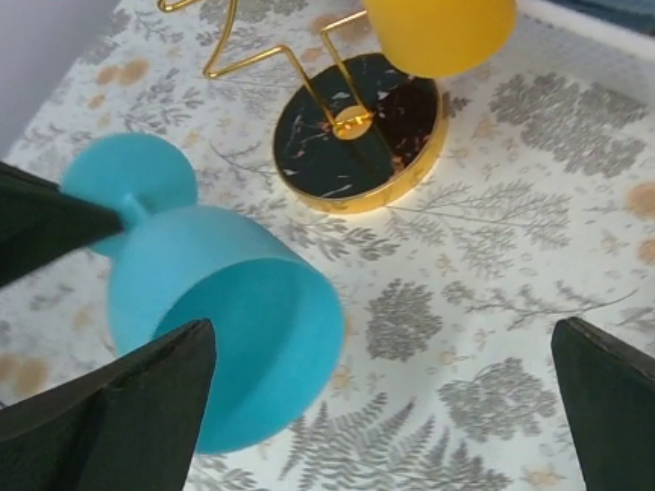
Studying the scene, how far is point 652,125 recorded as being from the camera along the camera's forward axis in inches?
16.21

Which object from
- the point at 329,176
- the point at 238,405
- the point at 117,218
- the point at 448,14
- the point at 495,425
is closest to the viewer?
the point at 238,405

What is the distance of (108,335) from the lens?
0.542m

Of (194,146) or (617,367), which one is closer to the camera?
(617,367)

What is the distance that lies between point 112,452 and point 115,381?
0.47 inches

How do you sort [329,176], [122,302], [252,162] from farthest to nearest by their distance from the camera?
[252,162] → [329,176] → [122,302]

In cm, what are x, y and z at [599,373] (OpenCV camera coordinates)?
(5.4, 2.6, 11.3)

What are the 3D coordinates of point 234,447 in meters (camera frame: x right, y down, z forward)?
(-0.036, 0.079, 0.234)

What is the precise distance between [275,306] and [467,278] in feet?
0.677

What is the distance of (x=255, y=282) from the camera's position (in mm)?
254

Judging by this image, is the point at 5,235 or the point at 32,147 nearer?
the point at 5,235

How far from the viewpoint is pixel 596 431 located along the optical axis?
0.115 metres

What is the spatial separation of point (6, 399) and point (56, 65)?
17.85 inches

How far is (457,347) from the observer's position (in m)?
0.402

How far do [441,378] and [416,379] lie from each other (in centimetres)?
1.8

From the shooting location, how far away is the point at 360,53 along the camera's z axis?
568 mm

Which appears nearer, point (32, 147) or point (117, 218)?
point (117, 218)

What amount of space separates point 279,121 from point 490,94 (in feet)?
0.613

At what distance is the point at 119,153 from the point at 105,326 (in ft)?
0.864

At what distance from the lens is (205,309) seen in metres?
0.252

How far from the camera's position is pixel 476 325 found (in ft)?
1.321

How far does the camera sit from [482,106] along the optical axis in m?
0.481

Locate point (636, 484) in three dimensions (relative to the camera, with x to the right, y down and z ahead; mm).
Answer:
(53, 41, 96)
